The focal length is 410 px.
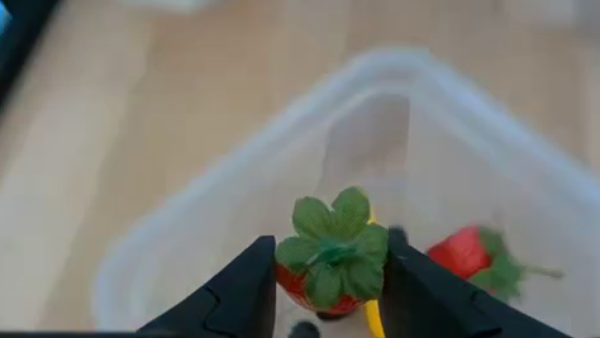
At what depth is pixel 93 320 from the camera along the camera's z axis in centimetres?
20.0

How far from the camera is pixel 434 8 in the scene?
0.26 metres

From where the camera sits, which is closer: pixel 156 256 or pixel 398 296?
pixel 398 296

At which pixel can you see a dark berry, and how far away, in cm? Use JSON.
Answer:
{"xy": [303, 334], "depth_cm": 17.8}

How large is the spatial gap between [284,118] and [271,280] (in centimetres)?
16.2

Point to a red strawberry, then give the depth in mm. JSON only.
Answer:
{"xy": [328, 270], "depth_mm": 91}

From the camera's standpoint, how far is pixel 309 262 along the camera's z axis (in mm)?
91

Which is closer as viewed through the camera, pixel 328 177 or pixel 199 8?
pixel 328 177

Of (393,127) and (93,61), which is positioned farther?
(93,61)

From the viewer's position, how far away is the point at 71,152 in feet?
0.83

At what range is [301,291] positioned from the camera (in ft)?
0.30

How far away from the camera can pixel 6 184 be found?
24.8 centimetres

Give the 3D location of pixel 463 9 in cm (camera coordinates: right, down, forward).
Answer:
(10.1, -9.8, 25.7)

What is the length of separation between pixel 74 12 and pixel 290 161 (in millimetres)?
221

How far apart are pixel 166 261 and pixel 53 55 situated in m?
0.19

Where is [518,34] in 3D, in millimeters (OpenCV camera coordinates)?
(127, -78, 243)

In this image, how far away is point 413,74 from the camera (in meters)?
0.24

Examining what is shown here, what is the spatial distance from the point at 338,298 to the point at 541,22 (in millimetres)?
234

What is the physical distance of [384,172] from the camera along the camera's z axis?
0.708 ft
